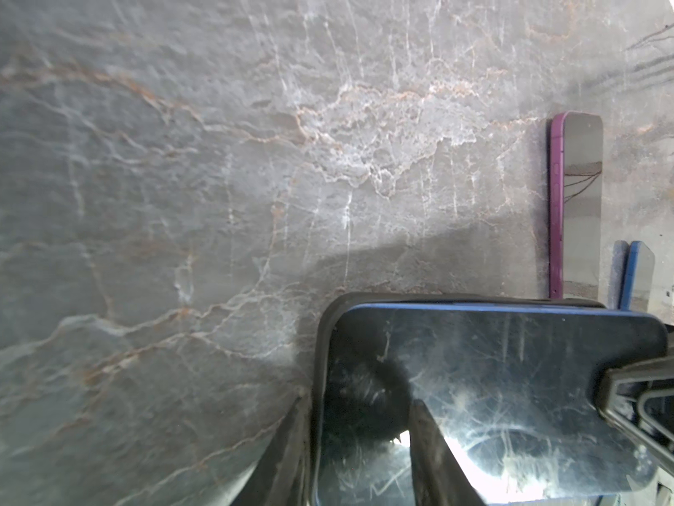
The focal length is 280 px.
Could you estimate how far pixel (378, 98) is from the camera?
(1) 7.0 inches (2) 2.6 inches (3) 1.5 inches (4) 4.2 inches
(4)
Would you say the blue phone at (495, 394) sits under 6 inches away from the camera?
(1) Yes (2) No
(1)
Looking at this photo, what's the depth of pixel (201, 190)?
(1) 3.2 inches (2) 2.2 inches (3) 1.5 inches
(1)
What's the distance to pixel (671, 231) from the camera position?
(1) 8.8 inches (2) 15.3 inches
(2)
